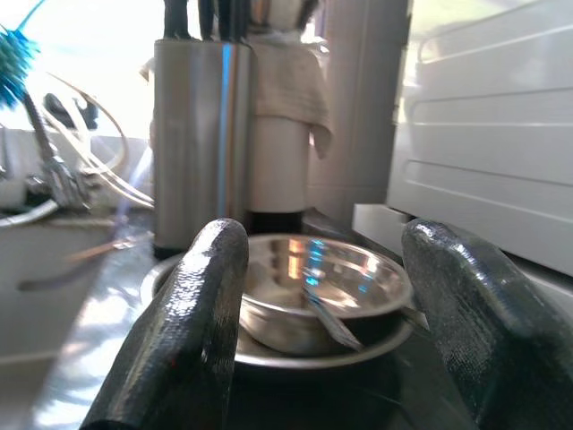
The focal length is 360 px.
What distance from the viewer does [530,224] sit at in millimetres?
349

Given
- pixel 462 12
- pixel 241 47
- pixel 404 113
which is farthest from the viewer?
pixel 404 113

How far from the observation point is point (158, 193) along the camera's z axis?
0.400m

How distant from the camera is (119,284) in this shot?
33.4 cm

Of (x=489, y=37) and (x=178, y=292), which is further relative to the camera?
(x=489, y=37)

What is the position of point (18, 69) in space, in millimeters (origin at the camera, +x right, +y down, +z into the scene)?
(-288, -152, 377)

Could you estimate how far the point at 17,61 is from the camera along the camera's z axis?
378 mm

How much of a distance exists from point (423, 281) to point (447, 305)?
0.47 inches

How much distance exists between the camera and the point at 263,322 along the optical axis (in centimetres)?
22.3

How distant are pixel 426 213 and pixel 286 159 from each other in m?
0.212

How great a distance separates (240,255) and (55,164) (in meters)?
0.418

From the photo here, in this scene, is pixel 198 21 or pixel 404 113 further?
pixel 404 113

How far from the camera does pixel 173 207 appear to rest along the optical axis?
0.395 m

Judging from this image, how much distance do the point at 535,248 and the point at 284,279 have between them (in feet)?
0.829

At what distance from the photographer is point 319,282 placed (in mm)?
303

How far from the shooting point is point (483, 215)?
1.311 ft

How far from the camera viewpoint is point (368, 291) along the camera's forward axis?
276 millimetres

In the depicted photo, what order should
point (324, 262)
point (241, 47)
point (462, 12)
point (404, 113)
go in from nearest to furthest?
1. point (324, 262)
2. point (241, 47)
3. point (462, 12)
4. point (404, 113)

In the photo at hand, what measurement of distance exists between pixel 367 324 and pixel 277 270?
0.364 feet

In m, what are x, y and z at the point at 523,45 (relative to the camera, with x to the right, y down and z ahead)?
(0.250, -0.173, 0.365)

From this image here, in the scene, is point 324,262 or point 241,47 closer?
point 324,262

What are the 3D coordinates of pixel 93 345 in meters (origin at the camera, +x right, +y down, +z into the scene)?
(-0.132, 0.093, 0.241)

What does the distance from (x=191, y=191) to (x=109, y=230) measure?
0.770ft
